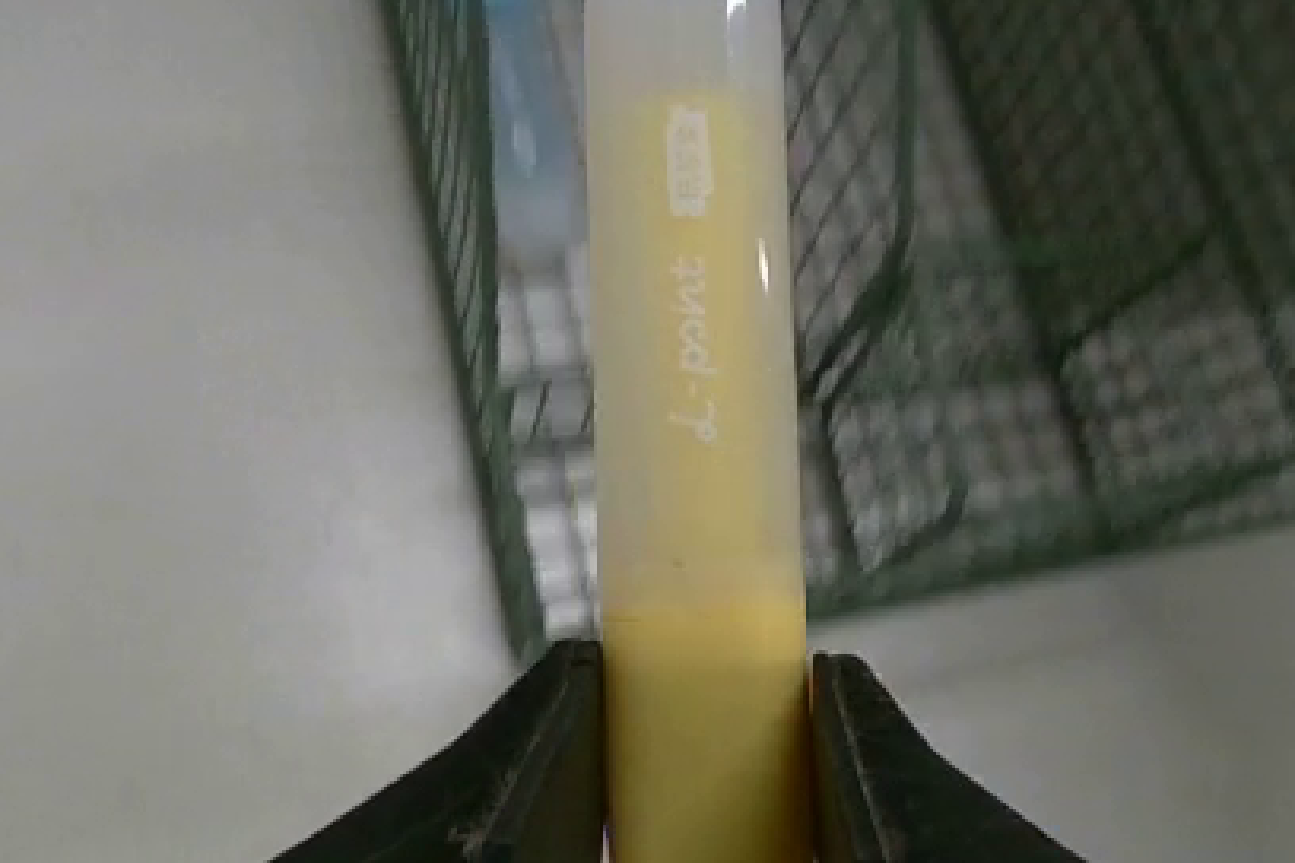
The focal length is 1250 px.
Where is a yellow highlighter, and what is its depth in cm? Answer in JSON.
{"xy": [687, 201], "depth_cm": 14.4}
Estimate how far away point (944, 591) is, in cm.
35.0
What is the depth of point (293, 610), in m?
0.307
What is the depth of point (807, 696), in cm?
14.1
